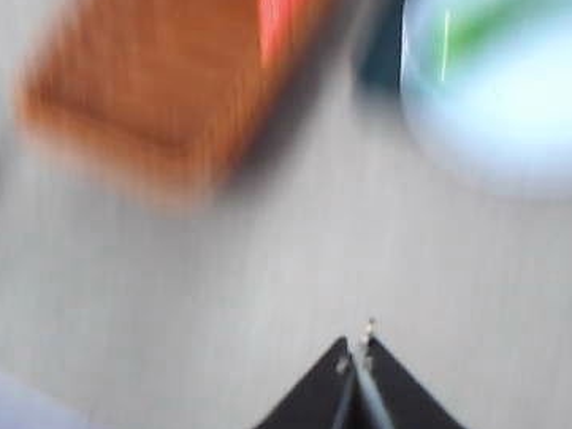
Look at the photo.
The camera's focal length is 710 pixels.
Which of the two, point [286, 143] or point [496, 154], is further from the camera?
point [286, 143]
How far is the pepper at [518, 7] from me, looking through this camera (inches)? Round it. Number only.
20
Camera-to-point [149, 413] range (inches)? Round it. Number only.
19
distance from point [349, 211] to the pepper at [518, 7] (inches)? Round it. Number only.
8
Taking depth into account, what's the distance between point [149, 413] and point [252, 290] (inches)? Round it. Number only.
4
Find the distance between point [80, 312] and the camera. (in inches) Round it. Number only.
21
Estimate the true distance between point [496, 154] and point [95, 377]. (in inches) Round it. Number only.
12
